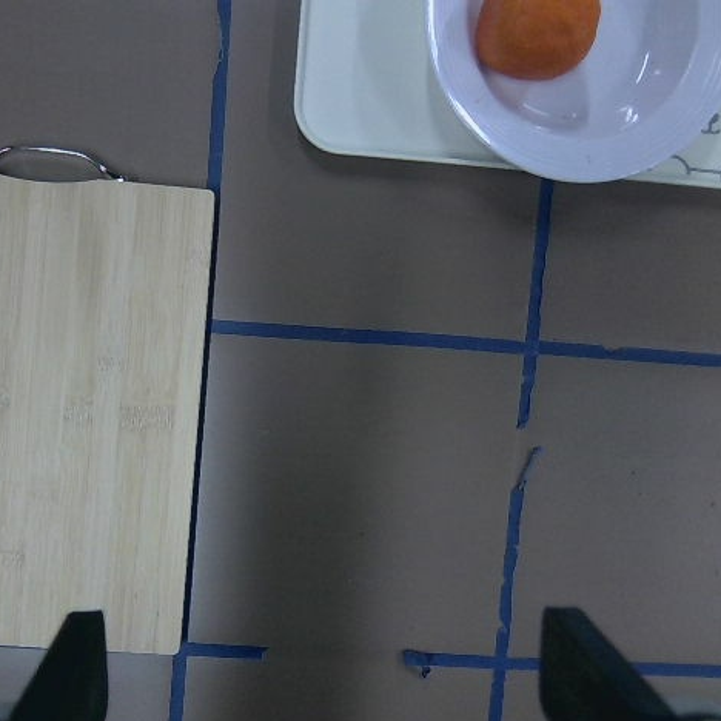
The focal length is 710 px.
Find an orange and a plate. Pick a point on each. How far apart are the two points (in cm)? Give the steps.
Orange: at (529, 39), depth ≈ 45.3 cm
Plate: at (652, 77), depth ≈ 51.2 cm
Offset across the image ≈ 11.1 cm
Depth offset = 51.2 − 45.3 = 5.9 cm
Total distance = √(offset across the image² + depth offset²) = √(11.1² + 5.9²) = 12.6 cm
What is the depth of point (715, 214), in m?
0.528
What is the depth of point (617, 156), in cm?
49.3
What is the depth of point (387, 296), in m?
0.516
